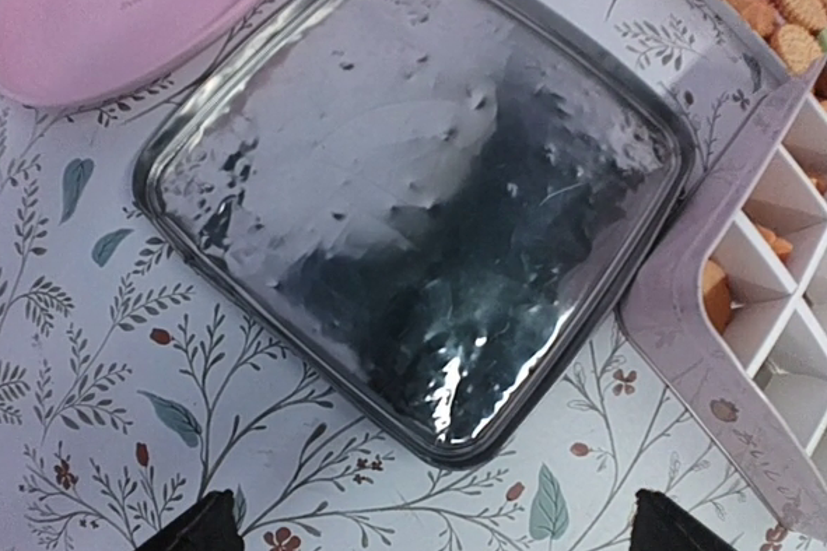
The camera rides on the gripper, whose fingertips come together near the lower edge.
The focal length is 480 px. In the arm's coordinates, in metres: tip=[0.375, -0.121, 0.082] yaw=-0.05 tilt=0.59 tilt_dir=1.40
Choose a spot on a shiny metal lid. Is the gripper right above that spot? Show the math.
Shiny metal lid: at (410, 206)
Going straight down, the gripper lands at: (419, 453)
Offset right in the image ≈ -0.003 m
Offset up in the image ≈ 0.093 m
Image right, in the arm's axes = (cos(yaw), sin(yaw)) = (cos(-0.05), sin(-0.05)) = (0.999, -0.050)
Image up, in the arm's axes = (-sin(yaw), cos(yaw)) = (0.050, 0.999)
Move = offset right × image right + offset up × image up = -0.003 × (0.999, -0.050) + 0.093 × (0.050, 0.999) = (0.002, 0.093) m
New position = tip + move = (0.375, -0.121) + (0.002, 0.093) = (0.377, -0.028) m
Length of the move = √(0.002² + 0.093²) = 0.093 m
Lined up (within 0.02 m)? 0.093 ≥ 0.02, so no
